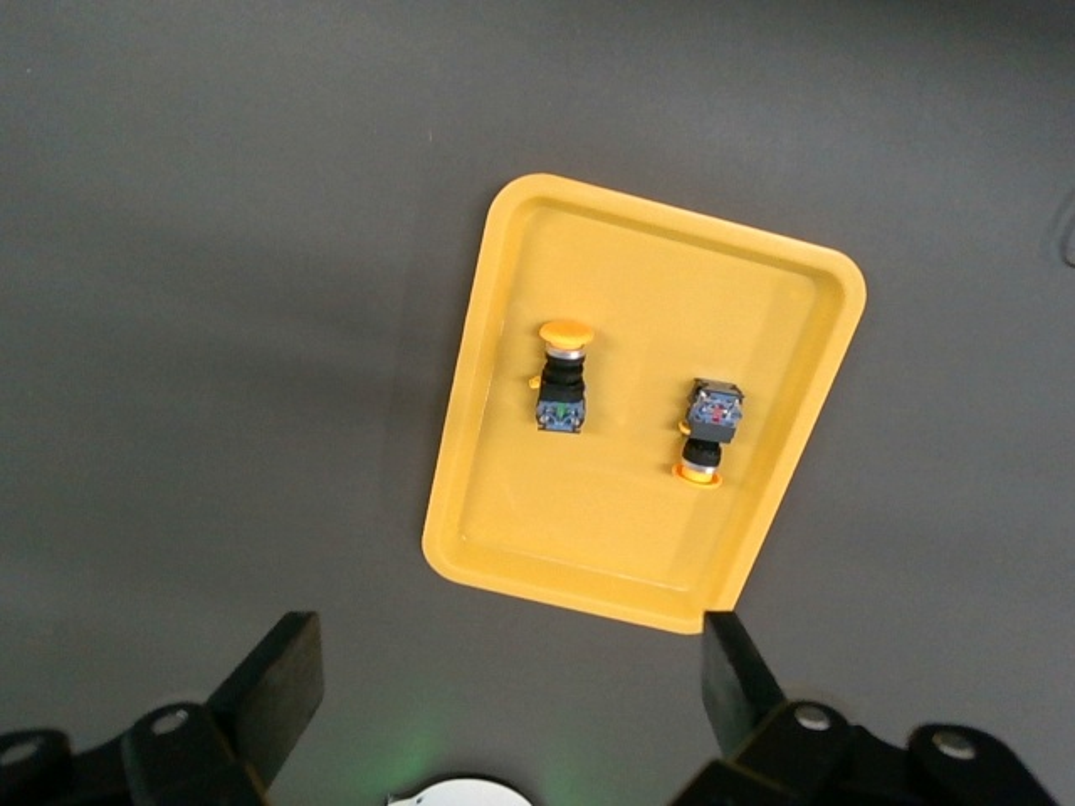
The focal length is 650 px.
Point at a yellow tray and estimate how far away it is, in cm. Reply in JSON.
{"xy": [580, 521], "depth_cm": 55.0}
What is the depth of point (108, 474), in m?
0.557
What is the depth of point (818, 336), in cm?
46.7
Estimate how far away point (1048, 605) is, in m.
0.557
